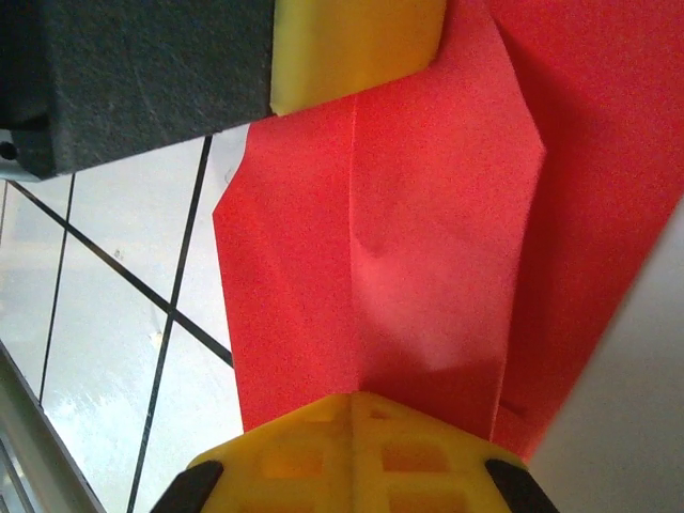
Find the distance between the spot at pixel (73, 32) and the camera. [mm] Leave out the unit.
54
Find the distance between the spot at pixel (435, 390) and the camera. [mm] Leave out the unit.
78
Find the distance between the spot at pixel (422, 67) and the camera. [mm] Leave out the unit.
77
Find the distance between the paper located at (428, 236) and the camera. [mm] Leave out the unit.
78
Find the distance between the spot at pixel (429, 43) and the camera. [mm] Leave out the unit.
75
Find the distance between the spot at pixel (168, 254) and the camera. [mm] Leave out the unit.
146
